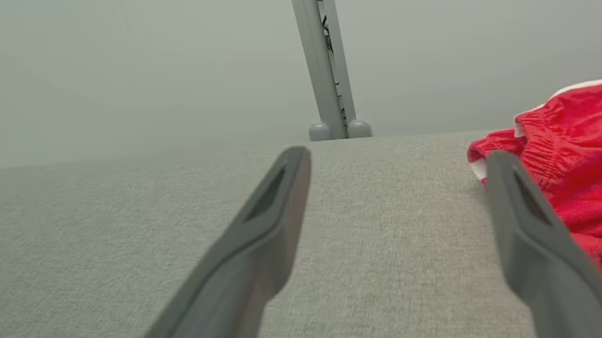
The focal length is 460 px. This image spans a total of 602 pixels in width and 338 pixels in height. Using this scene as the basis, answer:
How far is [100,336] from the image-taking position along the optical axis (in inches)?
11.74

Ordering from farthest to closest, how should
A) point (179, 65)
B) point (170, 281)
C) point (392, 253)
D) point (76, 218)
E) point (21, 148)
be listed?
point (21, 148)
point (179, 65)
point (76, 218)
point (170, 281)
point (392, 253)

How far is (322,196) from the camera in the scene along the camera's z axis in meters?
0.372

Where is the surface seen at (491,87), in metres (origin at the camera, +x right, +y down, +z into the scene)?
(0.303, -0.130, 0.683)

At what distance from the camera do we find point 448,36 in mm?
661

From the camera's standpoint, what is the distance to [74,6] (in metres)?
0.835

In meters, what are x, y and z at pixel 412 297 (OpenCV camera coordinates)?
(0.062, 0.073, 0.254)

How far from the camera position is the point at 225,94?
0.840 meters

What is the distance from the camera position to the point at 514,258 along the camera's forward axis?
79mm

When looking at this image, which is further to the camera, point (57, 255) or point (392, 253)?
point (57, 255)

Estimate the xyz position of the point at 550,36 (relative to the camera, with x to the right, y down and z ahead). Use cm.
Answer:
(36.8, -19.8, 60.9)

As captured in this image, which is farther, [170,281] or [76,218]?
[76,218]

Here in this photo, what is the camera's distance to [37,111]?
0.996m

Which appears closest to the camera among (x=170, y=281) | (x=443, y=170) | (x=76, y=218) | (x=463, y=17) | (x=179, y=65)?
(x=170, y=281)

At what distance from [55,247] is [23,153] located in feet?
2.556

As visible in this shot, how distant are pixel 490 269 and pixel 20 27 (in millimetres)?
924

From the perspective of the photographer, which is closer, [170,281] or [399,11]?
[170,281]

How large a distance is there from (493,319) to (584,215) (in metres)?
0.071

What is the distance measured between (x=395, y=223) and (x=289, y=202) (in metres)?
0.234

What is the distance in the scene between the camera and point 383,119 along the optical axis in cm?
77.8

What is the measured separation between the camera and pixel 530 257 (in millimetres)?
74

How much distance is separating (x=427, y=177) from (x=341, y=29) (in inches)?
16.58

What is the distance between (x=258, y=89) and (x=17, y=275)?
1.651 feet
